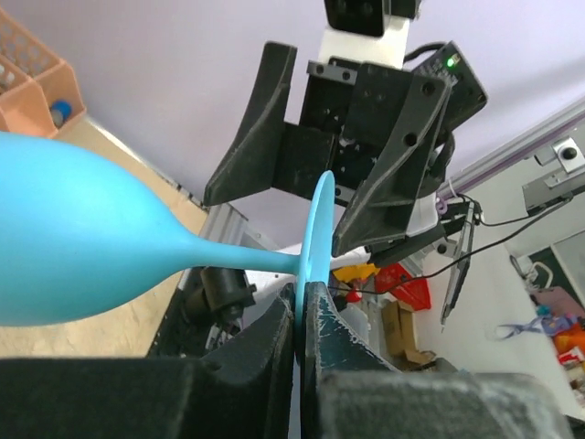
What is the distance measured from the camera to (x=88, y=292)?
146 mm

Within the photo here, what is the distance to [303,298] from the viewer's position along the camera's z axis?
12.5 cm

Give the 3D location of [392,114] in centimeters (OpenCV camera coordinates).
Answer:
(6.6, -6.8, 25.2)

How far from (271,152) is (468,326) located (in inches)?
105.32

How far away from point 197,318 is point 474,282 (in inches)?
102.34

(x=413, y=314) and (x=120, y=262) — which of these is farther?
(x=413, y=314)

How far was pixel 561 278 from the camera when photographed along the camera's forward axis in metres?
2.548

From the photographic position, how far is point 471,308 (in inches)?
103.31

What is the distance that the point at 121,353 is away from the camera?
22.52 inches

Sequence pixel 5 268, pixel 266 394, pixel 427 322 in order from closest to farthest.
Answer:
1. pixel 266 394
2. pixel 5 268
3. pixel 427 322

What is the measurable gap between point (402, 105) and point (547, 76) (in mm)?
558

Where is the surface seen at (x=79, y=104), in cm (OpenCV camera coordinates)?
(-36.0, -19.4, 69.9)

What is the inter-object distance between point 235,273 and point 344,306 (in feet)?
1.559

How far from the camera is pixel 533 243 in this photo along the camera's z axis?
2789 mm

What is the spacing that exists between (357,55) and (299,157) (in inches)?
3.21

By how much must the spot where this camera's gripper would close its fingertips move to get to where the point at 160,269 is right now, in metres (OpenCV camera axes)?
(-0.057, -0.007, 0.010)

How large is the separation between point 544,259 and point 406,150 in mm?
3102

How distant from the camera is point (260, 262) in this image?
0.155 m

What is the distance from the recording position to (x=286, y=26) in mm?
649

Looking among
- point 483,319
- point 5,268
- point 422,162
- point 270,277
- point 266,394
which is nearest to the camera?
point 266,394

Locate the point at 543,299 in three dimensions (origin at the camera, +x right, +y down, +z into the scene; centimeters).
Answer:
(166.3, 53.1, 244.2)

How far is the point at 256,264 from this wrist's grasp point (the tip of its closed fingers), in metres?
0.023

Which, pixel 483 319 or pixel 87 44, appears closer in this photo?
pixel 87 44

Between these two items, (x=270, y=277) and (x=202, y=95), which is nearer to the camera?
(x=270, y=277)

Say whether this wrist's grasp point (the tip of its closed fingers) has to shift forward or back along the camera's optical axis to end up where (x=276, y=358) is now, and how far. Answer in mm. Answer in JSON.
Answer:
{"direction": "back", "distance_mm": 68}

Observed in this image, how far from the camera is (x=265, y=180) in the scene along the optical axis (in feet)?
0.949

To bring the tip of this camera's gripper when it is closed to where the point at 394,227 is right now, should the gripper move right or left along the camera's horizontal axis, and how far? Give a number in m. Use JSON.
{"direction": "right", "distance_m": 0.062}
